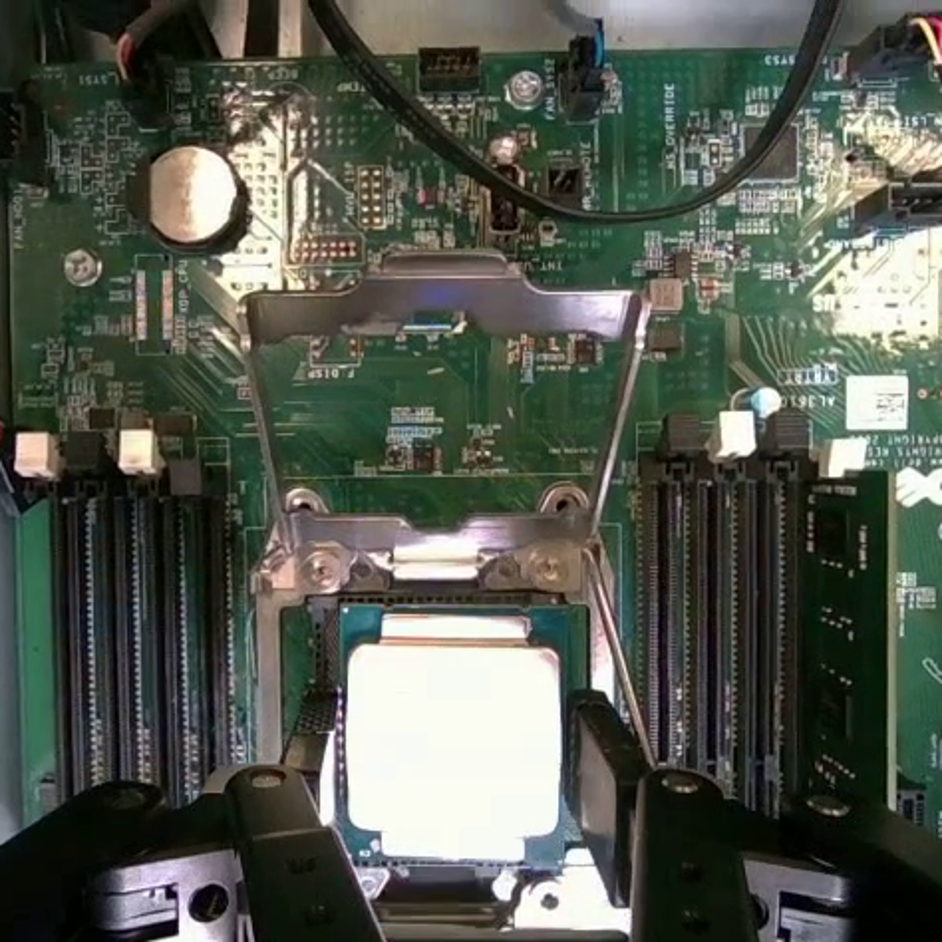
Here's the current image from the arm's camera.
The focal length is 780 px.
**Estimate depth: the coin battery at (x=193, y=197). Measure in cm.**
16.2 cm.

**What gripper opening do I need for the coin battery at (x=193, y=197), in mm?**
23 mm.

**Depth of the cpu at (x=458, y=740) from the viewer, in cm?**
13.7 cm.

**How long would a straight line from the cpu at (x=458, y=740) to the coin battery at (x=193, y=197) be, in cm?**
12.0 cm.

